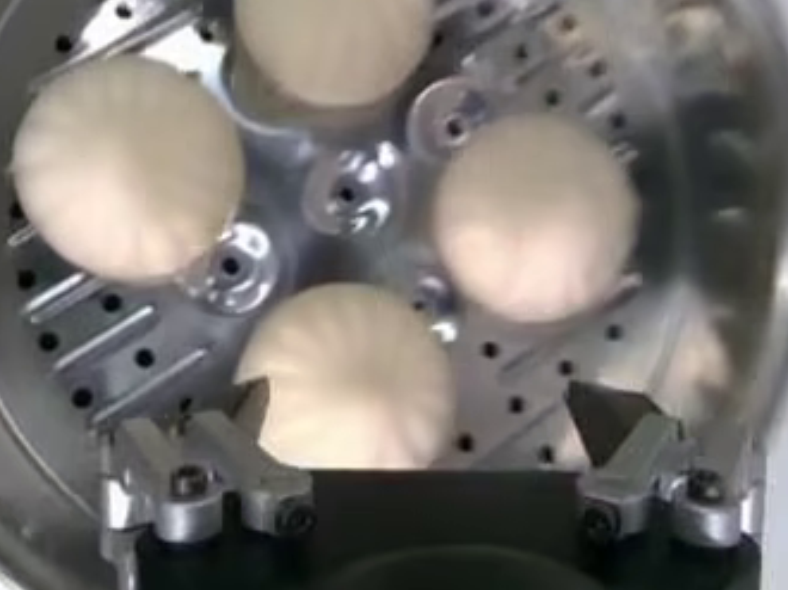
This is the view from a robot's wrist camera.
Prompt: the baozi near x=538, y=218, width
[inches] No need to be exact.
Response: 3in

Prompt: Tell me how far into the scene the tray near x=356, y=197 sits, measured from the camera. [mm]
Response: 305mm

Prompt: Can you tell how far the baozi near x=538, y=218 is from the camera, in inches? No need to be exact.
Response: 11in

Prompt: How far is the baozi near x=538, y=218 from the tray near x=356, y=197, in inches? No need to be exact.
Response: 3in

